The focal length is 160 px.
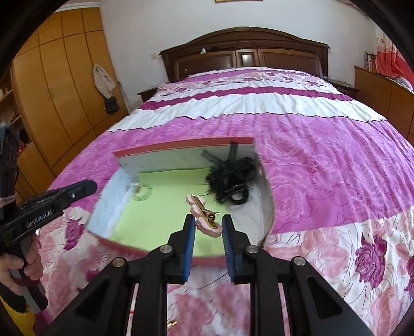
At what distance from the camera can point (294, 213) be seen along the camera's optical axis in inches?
7.87

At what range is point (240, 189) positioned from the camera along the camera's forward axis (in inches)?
8.81

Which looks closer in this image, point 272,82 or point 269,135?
point 269,135

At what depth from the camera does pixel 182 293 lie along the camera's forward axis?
15.7cm

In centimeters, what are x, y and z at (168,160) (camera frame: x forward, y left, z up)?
(27.9, 6.9, 3.4)

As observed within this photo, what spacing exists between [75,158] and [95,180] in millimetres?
314

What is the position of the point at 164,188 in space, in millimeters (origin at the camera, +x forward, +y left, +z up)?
(295, 81, -17)

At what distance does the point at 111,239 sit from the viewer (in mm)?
227

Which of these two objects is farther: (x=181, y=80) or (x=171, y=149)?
(x=181, y=80)

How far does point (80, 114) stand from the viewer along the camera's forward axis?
1.368m

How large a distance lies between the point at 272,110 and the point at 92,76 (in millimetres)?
2266

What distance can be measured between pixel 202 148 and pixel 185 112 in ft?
1.347

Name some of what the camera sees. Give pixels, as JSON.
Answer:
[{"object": "wooden wardrobe", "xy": [58, 84]}, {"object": "bracelet", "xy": [142, 193]}, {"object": "pink hair clip", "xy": [198, 204]}]

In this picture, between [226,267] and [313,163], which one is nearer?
[226,267]

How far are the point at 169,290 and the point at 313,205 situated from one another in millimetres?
233

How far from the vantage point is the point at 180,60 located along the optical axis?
1481 millimetres

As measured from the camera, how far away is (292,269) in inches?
2.30

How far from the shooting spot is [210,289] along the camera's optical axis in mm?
155
